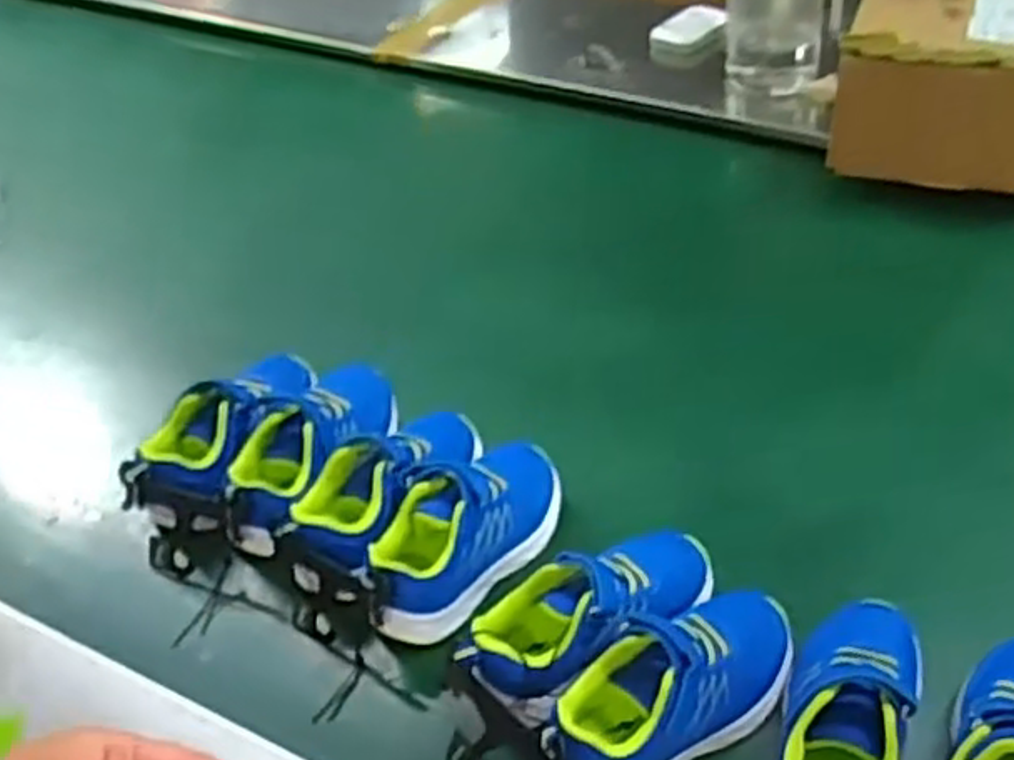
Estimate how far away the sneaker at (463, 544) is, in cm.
68.3
